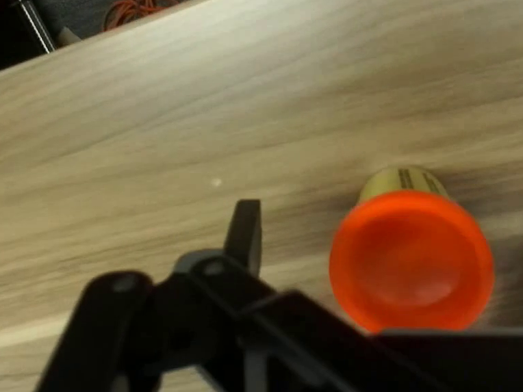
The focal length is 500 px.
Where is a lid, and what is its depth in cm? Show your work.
Location: (411, 254)
Edges: (330, 262), (491, 258)
Size in pixels = √((491 - 330)² + (262 - 258)²) = 161 px
True size ≈ 4.9 cm
Depth = focal length · true size / size in pixels = 500 · 4.9 / 161 = 15.2 cm
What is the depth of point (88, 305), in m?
0.10
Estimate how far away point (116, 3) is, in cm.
132.0
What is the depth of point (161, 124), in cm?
21.7
